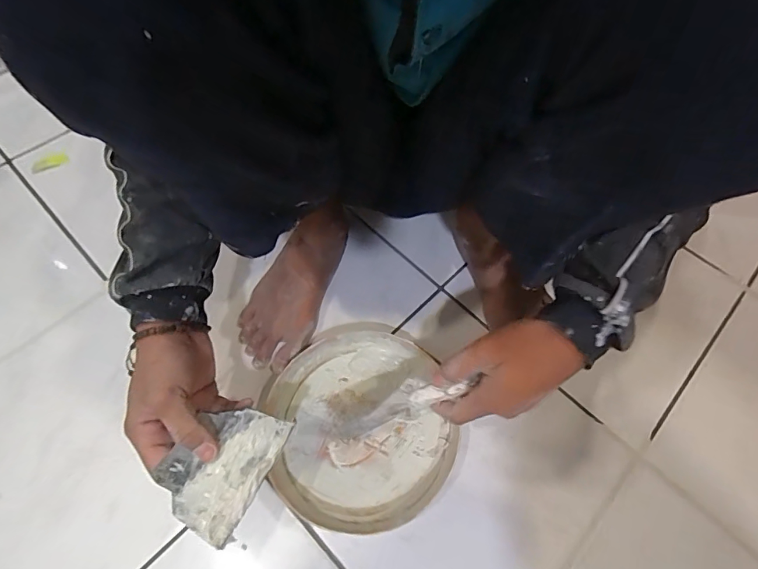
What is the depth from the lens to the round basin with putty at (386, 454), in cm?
46.6
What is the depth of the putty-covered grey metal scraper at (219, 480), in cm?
35.6
